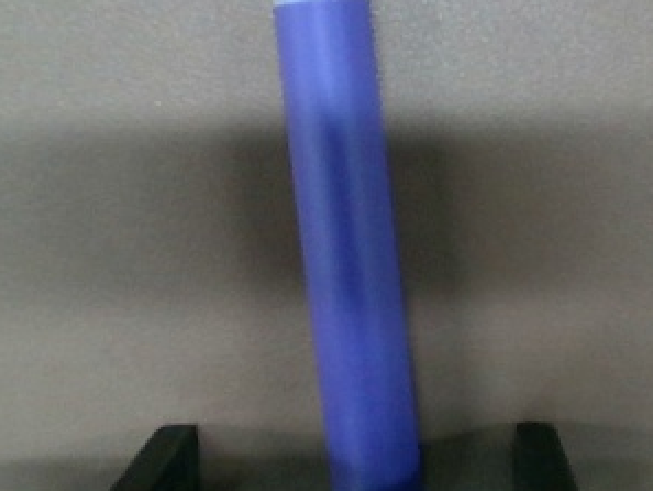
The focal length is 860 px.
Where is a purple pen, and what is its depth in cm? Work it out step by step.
Position in the image: (341, 243)
Edges: (293, 177), (387, 166)
Apparent span = √((387 − 293)² + (177 − 166)²) = 95 px
Physical span ≈ 1.4 cm
Depth = focal length × physical span / apparent span = 860 × 1.4 / 95 = 12.7 cm
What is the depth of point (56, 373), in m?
0.14
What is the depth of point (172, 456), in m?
0.14
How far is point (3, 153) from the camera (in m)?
0.14
